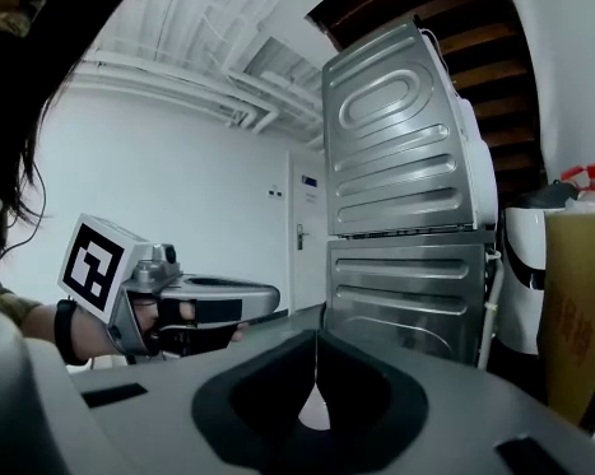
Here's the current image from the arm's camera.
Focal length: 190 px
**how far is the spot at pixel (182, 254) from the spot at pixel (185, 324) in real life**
1.70 m.

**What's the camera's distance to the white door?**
2.41 m.

